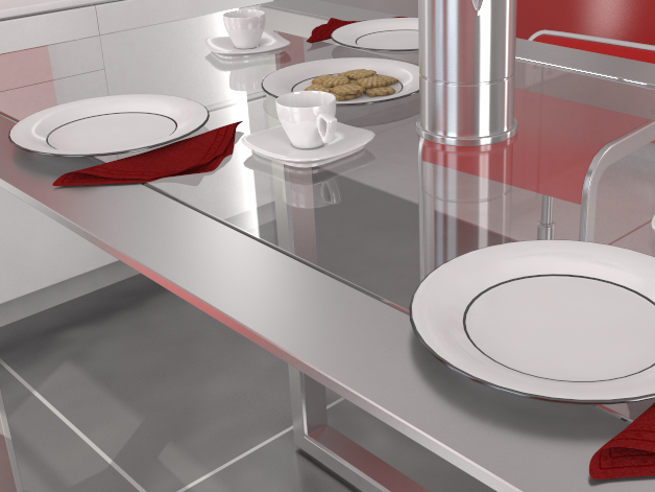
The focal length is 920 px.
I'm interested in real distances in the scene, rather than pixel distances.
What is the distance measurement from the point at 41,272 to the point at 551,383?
2332mm

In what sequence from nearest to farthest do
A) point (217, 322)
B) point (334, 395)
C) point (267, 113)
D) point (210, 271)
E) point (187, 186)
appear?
point (210, 271)
point (187, 186)
point (267, 113)
point (334, 395)
point (217, 322)

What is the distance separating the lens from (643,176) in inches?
34.1

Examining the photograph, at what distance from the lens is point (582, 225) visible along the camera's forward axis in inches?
30.5

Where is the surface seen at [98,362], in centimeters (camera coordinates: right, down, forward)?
(-60, 31, 251)

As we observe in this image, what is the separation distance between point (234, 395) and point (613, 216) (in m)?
1.67

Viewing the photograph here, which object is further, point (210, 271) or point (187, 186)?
point (187, 186)

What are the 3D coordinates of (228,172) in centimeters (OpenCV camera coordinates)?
(-10, -7, 93)

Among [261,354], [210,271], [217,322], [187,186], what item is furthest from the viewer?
[217,322]

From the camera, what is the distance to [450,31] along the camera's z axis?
3.02 feet

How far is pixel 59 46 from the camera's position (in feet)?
4.79

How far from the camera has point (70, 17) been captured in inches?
98.5

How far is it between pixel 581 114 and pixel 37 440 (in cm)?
164

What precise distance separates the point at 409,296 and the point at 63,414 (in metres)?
1.81

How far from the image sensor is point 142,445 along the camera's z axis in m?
2.18

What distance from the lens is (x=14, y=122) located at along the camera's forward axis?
3.65 ft

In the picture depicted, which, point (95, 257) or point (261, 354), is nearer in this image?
point (261, 354)

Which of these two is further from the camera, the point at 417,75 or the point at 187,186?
the point at 417,75

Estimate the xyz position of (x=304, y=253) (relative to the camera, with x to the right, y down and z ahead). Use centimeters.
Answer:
(-2, 1, 76)

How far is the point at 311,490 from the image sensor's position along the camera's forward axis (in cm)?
200

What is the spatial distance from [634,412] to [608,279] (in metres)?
0.16

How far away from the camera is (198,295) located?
0.70 m

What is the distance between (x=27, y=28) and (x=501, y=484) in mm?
2237
